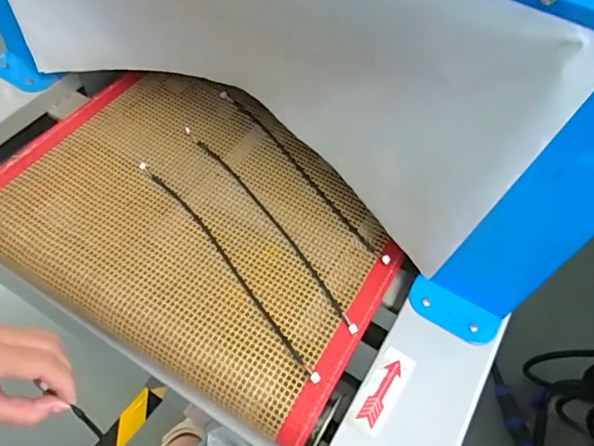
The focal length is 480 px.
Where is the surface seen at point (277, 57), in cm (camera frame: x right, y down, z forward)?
(-1.7, -14.1, 41.3)

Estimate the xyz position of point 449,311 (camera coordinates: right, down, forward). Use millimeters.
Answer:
(133, 77, 420)

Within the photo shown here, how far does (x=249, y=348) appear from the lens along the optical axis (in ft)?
1.324

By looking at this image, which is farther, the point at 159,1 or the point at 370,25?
the point at 159,1

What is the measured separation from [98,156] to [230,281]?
20.9 centimetres

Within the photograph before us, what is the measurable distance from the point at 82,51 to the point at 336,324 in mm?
381

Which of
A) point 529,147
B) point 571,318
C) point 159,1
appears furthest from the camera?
point 571,318

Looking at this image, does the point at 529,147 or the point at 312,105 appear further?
the point at 312,105

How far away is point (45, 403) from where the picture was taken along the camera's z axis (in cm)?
31.9

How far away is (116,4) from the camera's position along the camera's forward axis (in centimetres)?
43.3

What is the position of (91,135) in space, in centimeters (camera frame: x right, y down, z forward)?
(-22.6, -9.7, 53.1)

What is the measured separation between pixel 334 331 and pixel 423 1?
265 millimetres

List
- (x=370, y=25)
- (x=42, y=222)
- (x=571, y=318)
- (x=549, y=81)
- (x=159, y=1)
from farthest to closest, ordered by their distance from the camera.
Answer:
(x=571, y=318)
(x=42, y=222)
(x=159, y=1)
(x=370, y=25)
(x=549, y=81)

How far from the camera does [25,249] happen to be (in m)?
0.455

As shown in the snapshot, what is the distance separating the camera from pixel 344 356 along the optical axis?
0.402 m

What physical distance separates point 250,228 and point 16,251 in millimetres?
221

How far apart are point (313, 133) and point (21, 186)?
0.297m

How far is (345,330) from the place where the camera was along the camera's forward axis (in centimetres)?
41.4

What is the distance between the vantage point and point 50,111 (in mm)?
563

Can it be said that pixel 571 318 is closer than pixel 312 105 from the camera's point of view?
No

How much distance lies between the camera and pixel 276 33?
0.382 metres

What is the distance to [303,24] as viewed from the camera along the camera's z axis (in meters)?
0.353

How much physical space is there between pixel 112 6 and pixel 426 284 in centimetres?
37.6
